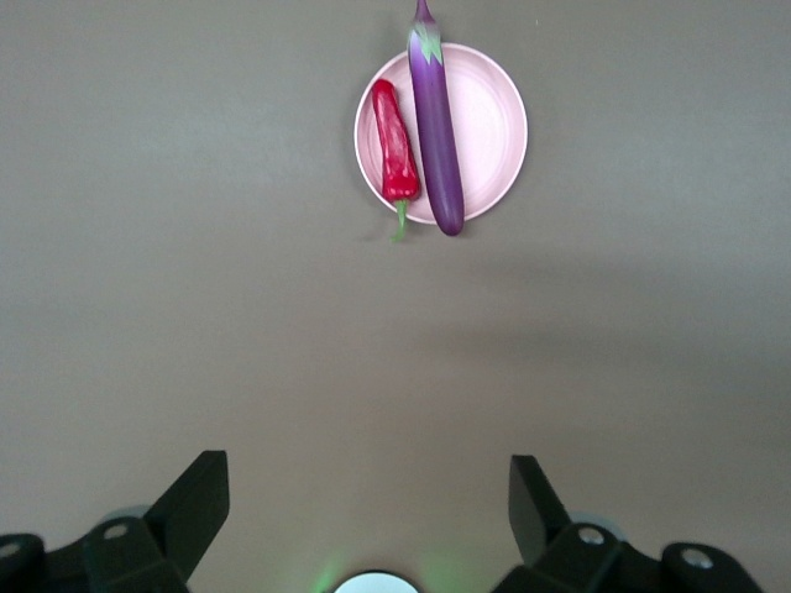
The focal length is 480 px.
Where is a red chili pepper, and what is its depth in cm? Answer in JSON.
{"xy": [399, 172], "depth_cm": 54.2}
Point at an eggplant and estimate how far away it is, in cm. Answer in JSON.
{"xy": [424, 48], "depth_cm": 49.2}
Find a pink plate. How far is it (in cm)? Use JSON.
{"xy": [487, 108], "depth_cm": 55.9}
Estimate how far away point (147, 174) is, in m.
0.586
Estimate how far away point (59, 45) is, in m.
0.555
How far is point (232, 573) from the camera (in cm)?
71.1
